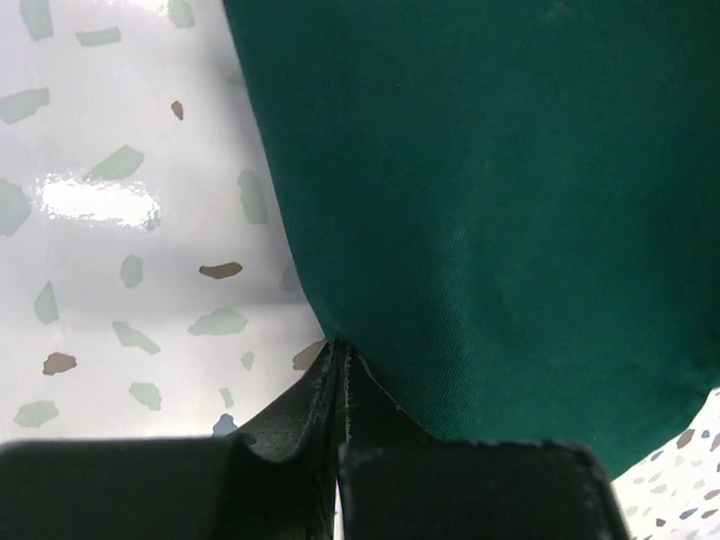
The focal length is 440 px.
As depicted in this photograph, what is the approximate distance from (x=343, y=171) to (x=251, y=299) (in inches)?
2.27

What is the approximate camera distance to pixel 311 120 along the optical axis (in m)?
0.14

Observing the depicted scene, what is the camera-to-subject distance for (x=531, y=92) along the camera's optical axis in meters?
0.16

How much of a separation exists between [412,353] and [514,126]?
9.2cm

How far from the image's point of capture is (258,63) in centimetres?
12.7

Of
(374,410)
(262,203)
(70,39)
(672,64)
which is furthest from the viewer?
(672,64)

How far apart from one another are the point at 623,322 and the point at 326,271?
0.17 metres

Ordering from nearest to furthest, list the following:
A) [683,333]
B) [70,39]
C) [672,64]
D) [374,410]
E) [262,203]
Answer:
[374,410] < [70,39] < [262,203] < [672,64] < [683,333]

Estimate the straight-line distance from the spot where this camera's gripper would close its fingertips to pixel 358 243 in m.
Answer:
0.04

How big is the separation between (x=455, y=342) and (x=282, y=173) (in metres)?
0.09

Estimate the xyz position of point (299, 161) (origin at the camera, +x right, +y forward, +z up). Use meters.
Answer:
(-0.022, 0.143, 0.037)

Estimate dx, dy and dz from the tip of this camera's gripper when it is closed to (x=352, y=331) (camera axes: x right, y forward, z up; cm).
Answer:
(0.3, 1.7, 0.3)

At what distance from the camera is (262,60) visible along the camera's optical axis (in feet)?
0.42

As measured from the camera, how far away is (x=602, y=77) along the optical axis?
0.17 meters

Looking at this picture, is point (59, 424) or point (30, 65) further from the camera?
point (59, 424)

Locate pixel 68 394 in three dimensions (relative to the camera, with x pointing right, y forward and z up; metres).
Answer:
(-0.108, 0.156, -0.043)

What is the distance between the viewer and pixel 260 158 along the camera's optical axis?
0.459 feet

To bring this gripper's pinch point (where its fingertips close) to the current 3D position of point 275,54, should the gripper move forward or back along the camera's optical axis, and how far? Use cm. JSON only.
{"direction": "back", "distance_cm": 2.1}

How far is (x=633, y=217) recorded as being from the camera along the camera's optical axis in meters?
0.21

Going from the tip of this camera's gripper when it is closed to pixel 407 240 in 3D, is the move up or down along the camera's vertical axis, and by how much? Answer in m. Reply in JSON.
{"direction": "up", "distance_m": 0.036}

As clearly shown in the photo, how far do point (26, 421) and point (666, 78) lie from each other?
0.28m

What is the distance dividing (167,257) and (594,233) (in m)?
0.18

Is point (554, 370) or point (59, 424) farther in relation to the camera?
point (554, 370)

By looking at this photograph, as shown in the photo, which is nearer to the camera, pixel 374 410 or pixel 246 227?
pixel 374 410

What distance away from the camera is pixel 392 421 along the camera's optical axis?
0.268ft

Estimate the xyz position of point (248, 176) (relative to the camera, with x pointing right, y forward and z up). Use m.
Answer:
(-0.038, 0.141, 0.031)

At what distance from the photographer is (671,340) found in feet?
0.81
